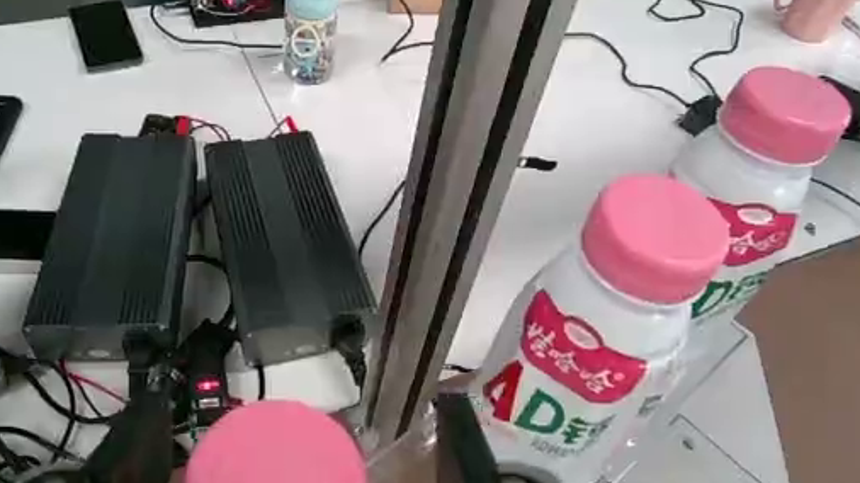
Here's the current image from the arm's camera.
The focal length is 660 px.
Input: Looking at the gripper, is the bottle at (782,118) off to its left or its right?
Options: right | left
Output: right
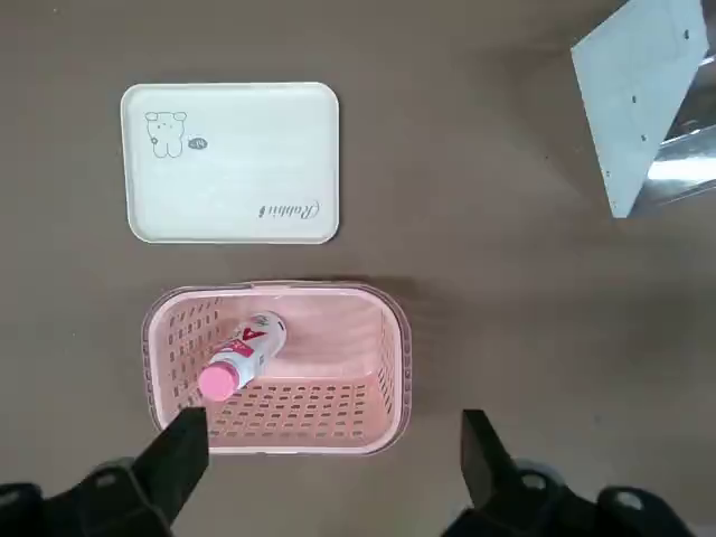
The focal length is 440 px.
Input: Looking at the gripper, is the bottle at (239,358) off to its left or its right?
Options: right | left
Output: left
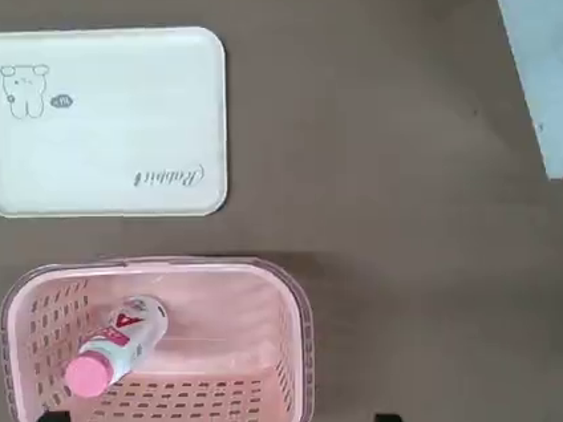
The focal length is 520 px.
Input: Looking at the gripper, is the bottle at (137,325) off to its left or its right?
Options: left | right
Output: left
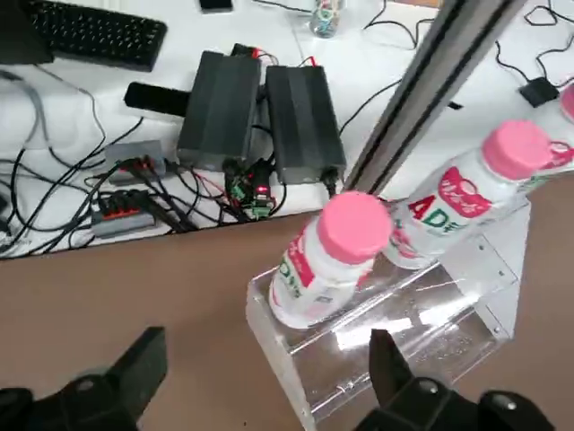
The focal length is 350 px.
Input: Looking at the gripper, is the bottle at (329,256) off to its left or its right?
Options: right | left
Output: right
